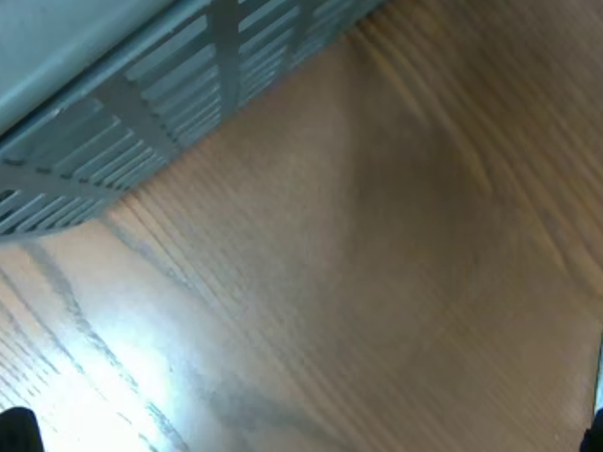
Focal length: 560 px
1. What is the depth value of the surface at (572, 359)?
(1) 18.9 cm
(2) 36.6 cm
2
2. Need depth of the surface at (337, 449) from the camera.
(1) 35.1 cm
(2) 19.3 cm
1
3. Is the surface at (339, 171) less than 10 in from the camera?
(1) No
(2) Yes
1
